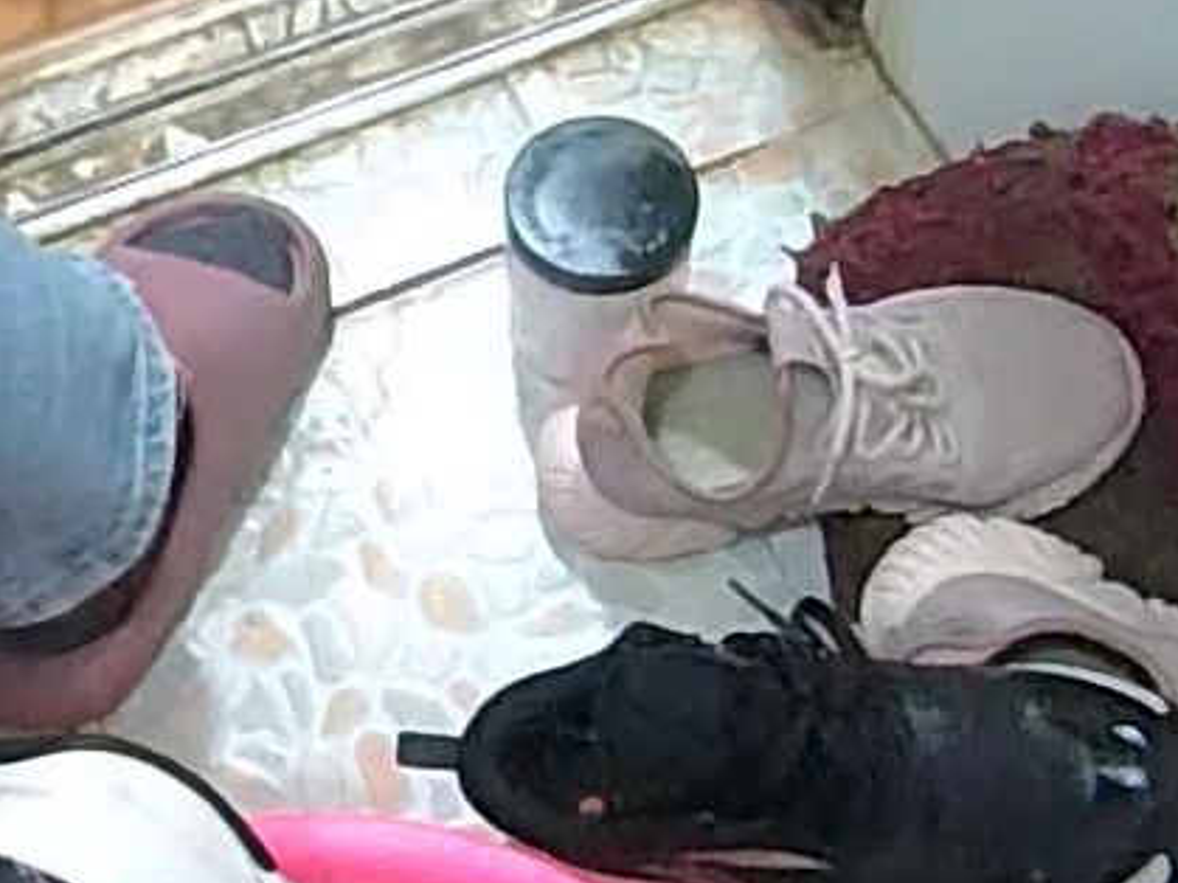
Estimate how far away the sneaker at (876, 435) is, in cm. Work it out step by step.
Edges: (533, 446), (1144, 378)
Actual span across the view ≈ 25.9 cm
Span in the image = √((1144 − 533)² + (446 − 378)²) = 615 px
Focal length ≈ 1600 px
Depth = focal length × actual span ÷ span in the image = 1600 × 25.9 ÷ 615 = 67.4 cm
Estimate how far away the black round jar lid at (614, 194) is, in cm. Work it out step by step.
Edges: (503, 205), (700, 205)
Actual span across the view ≈ 8.4 cm
Span in the image = 700 − 503 = 197 px
Depth = focal length × actual span ÷ span in the image = 1600 × 8.4 ÷ 197 = 68.2 cm
